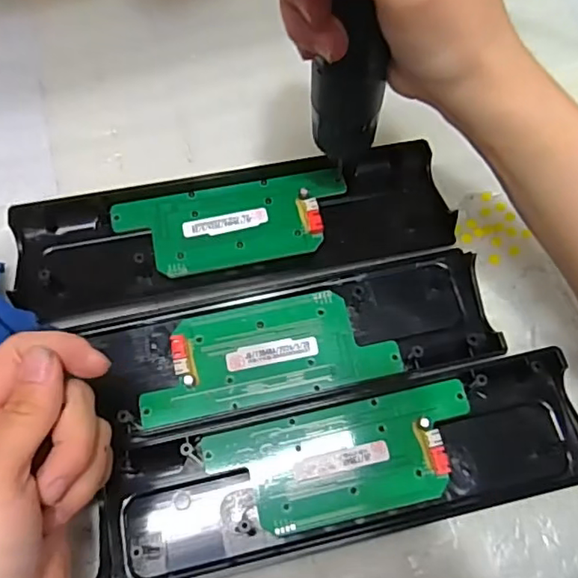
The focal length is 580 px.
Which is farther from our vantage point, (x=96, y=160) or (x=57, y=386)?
(x=96, y=160)

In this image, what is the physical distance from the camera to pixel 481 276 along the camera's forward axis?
0.34 meters

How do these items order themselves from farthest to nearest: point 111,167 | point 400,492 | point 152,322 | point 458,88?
point 111,167 > point 152,322 > point 400,492 > point 458,88

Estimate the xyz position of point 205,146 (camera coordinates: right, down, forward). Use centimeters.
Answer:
(-5.3, -9.0, 36.8)

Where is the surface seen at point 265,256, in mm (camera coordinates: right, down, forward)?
(-14, -19, 330)

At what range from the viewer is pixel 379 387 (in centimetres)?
30.4

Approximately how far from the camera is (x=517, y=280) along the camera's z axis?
336mm

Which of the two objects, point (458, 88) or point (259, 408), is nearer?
point (458, 88)

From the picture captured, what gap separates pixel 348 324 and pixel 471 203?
11.4 centimetres

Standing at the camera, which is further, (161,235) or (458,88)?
(161,235)

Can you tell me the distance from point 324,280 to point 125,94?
0.19 metres

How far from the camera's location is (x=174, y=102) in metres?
0.38

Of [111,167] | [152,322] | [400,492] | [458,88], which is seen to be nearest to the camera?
[458,88]

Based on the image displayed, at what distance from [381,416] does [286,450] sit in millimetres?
52

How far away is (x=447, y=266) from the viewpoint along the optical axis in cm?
33.4

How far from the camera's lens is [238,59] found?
0.39 m

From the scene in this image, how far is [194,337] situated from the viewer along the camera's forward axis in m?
0.31

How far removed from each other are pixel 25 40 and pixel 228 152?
165 mm

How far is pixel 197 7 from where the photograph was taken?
0.41 metres

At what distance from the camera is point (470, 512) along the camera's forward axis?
28.9cm

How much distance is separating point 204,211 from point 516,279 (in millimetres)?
187

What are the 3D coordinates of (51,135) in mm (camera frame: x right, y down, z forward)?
(-150, -97, 368)
